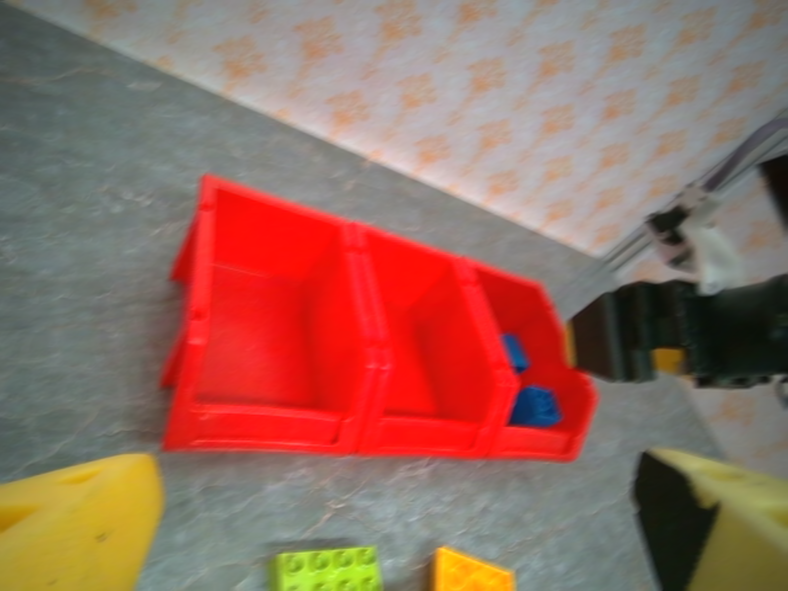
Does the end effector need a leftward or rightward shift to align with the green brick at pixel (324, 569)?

left

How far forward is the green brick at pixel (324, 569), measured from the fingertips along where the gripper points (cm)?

11 cm

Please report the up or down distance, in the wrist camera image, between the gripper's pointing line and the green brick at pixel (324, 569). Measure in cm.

19 cm down

